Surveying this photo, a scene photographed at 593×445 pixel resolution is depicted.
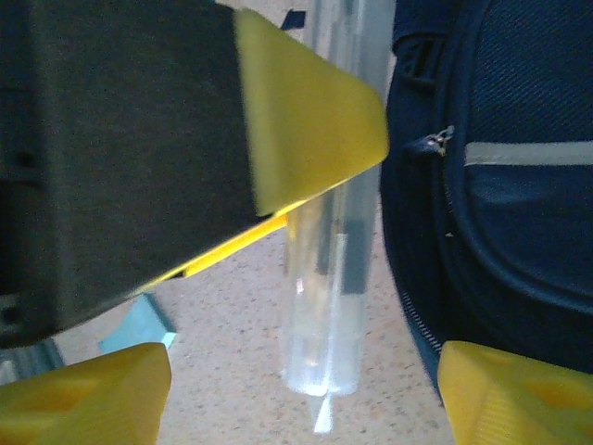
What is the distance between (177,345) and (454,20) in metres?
0.346

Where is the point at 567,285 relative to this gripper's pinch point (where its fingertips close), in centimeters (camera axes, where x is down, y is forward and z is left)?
(-1.6, 2.1, -8.4)

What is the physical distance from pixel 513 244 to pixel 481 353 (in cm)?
6.1

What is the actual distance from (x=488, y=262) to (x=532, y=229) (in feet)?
0.060

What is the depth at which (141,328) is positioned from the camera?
0.385 m

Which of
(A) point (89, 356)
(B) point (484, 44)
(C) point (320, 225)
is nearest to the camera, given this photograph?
(C) point (320, 225)

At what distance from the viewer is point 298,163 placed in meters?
0.059

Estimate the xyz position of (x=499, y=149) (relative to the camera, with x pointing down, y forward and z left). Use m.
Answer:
(-0.029, 0.137, -0.077)

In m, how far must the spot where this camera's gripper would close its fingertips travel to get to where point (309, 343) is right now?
0.006

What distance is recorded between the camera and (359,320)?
0.090 m

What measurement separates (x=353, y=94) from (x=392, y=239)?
0.358ft

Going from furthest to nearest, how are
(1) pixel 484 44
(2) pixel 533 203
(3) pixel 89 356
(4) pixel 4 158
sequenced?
(3) pixel 89 356 → (1) pixel 484 44 → (2) pixel 533 203 → (4) pixel 4 158

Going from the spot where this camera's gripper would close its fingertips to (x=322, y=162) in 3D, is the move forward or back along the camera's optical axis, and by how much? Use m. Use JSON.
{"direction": "back", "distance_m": 0.029}

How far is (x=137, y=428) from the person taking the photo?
0.077m

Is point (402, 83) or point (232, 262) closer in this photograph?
point (402, 83)

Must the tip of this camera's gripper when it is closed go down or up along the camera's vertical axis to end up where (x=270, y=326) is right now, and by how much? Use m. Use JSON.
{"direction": "down", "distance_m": 0.048}

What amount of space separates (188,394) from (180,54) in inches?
13.30

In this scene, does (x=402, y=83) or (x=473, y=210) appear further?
(x=402, y=83)

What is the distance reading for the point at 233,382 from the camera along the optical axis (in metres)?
0.302

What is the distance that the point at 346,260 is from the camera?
87mm

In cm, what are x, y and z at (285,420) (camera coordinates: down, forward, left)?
(14.1, 26.2, 0.9)

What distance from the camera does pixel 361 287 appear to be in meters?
0.089

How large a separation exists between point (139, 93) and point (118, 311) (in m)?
0.455

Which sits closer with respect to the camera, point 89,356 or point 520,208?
point 520,208

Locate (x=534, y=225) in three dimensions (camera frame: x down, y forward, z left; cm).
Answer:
(0.0, 12.4, -8.2)

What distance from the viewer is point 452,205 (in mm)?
144

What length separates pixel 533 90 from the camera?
0.445 feet
